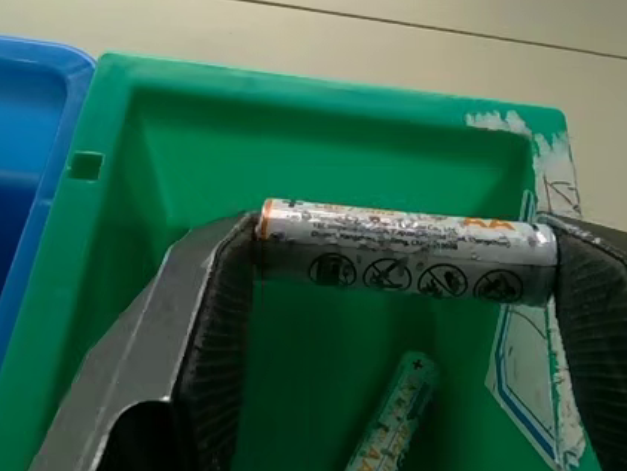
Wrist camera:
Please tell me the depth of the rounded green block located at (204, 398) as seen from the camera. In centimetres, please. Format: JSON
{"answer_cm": null}
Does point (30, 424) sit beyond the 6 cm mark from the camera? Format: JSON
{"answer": true}
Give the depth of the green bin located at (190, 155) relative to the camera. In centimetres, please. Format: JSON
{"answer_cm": 15.5}
